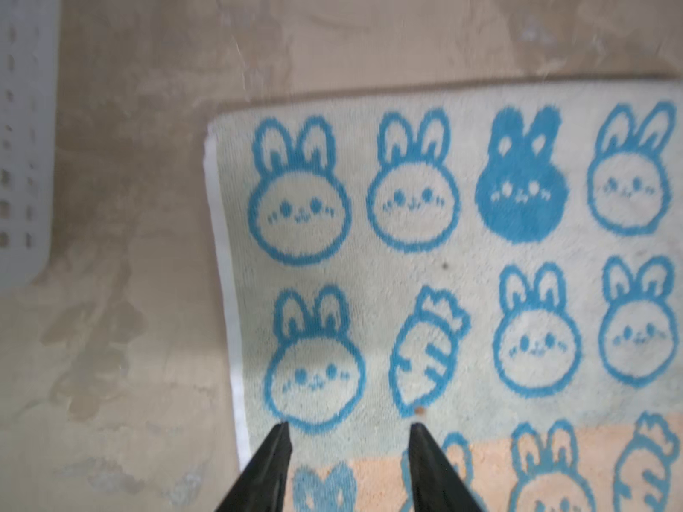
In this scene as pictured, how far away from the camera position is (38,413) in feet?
0.49

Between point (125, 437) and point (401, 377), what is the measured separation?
142 millimetres

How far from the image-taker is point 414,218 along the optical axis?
154 mm

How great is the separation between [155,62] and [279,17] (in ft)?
0.22

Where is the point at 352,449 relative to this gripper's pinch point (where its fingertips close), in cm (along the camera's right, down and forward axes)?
(0.4, 4.7, 5.9)

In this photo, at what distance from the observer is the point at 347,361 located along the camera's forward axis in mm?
153

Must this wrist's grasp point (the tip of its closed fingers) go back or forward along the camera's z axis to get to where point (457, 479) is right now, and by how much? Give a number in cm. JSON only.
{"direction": "back", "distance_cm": 2.9}

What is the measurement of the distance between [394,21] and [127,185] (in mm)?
163

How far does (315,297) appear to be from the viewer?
0.501ft

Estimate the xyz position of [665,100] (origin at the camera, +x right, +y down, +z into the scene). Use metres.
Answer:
(0.188, -0.084, 0.158)

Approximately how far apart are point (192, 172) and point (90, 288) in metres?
0.07

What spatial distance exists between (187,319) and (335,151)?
11.2 centimetres

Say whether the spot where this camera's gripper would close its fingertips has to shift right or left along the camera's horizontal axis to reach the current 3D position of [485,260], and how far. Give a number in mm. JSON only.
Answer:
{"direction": "right", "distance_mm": 77}

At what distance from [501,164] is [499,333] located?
0.09m

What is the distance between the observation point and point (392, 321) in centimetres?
15.4

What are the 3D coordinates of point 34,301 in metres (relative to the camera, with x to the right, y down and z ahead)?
(-0.152, 0.021, 0.148)

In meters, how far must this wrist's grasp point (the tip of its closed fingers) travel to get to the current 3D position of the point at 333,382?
0.06

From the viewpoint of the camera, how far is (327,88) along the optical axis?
0.15 meters

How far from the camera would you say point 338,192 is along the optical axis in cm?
15.2

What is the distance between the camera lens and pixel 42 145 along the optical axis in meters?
0.13

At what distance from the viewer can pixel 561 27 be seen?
0.514ft

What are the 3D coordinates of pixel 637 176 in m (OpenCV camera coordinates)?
(0.170, -0.043, 0.157)
